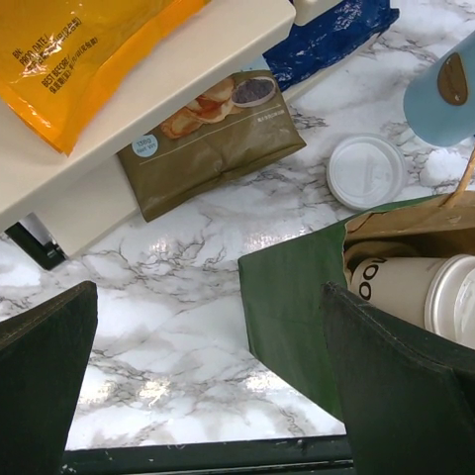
Query: What depth would a depth sensor at the camera report for the light blue cup seen at (443,118)?
Result: ~18.1 inches
Query: fingertips to the white lid seen at (366,170) under 6 inches?
Result: Nope
Query: can u tell if the light blue cup seen at (443,118) is left or right of gripper
Result: Right
